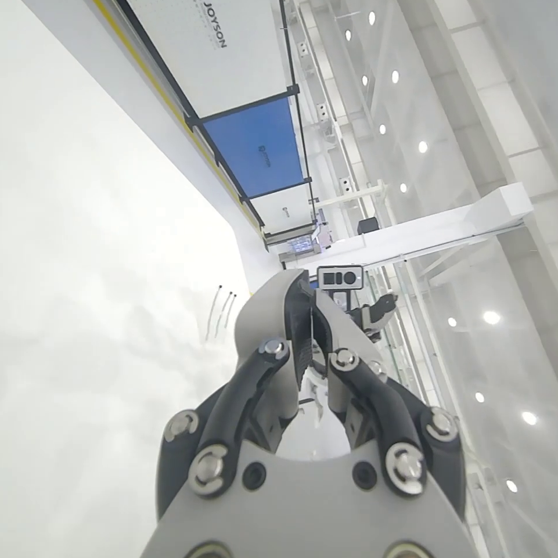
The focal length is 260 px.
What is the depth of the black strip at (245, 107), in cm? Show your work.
True size ≈ 83.7 cm
Edges: (199, 124), (299, 88)
Size in pixels = √((299 - 199)² + (124 - 88)²) = 106 px
Depth = focal length × true size / size in pixels = 260 × 83.7 / 106 = 205.3 cm
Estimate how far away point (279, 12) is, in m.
1.60
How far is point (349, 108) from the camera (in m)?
5.22
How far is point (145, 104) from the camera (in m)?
1.47
